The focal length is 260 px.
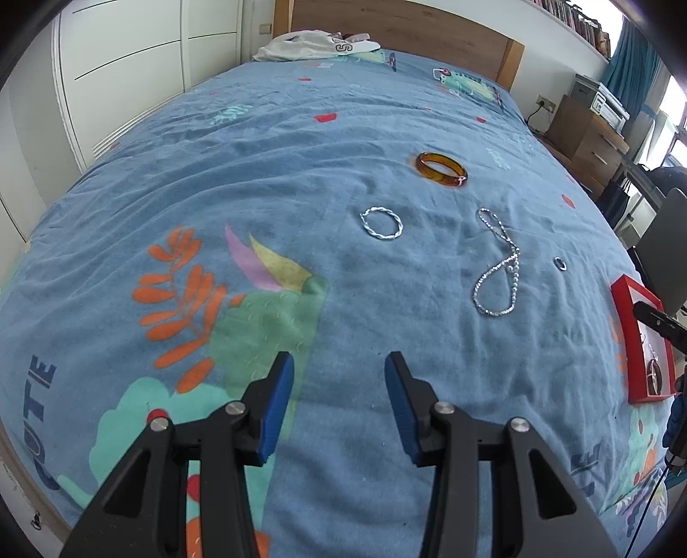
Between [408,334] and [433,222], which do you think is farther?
[433,222]

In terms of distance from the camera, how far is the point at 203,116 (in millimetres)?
384

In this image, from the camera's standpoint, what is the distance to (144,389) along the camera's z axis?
14.3 cm

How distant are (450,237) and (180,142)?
42.1cm

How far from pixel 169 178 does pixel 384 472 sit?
14.59 inches

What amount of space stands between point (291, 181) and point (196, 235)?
0.364 ft

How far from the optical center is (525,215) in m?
0.300

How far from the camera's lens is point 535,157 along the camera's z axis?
1.741ft

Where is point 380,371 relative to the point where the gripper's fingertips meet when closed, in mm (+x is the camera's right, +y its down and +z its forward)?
(27, 21, 43)

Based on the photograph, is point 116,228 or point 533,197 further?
point 533,197

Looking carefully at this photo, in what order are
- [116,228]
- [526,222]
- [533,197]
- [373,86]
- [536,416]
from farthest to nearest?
[373,86], [533,197], [526,222], [116,228], [536,416]

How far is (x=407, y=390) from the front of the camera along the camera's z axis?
0.088 metres

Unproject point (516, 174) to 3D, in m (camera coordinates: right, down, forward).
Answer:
(0.339, -0.220, 0.389)

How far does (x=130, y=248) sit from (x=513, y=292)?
384 mm

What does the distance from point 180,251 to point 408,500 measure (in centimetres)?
26.4

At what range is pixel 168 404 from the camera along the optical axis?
0.141m

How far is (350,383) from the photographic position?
16.7cm

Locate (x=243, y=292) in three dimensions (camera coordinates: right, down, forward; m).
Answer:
(-0.073, 0.002, 0.192)

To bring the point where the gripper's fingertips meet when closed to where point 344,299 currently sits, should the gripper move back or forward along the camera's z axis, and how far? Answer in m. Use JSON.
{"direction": "forward", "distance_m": 0.068}

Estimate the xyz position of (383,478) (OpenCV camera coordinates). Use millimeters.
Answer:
(27, 120, 135)

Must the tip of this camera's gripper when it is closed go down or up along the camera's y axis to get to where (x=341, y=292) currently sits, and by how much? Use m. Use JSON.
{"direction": "up", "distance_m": 0.032}

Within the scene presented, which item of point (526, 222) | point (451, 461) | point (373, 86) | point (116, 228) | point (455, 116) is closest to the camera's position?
point (451, 461)

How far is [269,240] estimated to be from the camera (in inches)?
8.58

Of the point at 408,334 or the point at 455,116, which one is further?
the point at 455,116

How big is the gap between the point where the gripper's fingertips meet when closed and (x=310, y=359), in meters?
0.048

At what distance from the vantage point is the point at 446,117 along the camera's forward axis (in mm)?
488

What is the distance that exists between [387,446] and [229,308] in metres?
0.146
